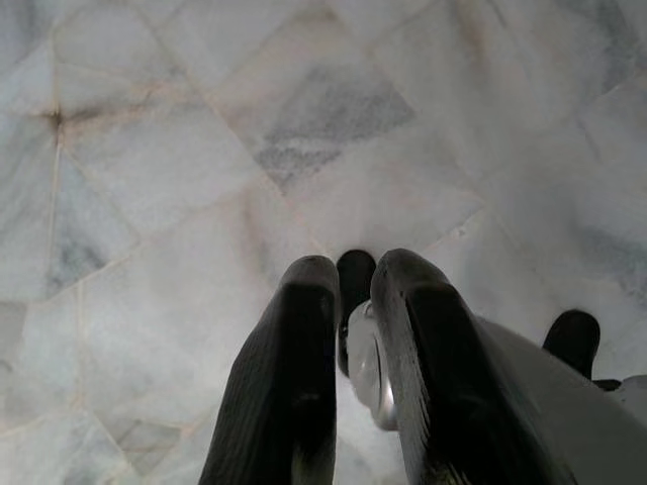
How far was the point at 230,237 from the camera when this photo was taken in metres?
0.67

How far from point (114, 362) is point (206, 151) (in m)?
0.38

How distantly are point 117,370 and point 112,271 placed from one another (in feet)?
0.53

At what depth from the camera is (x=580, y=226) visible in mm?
648

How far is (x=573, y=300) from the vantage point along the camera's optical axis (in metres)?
0.65

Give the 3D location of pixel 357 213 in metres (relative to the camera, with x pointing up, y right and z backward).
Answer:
(0.047, 0.049, -0.657)

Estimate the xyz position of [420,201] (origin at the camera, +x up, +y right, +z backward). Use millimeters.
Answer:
(66, 149, -656)

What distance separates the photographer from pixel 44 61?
2.284ft

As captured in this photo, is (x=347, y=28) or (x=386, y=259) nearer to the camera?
(x=386, y=259)

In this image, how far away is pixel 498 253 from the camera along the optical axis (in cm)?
65.1

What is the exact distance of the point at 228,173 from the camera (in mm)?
670

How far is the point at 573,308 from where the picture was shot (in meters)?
0.65

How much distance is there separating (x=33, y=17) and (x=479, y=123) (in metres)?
0.77

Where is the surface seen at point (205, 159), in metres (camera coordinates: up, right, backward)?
(0.138, -0.199, -0.673)

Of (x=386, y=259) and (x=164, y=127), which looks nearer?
(x=386, y=259)

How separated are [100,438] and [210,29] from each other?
0.70 meters

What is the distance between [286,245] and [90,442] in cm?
45.9

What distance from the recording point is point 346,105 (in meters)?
0.66

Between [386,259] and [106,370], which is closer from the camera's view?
[386,259]

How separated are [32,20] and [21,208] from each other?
1.063ft

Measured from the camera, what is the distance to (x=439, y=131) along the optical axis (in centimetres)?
65.8
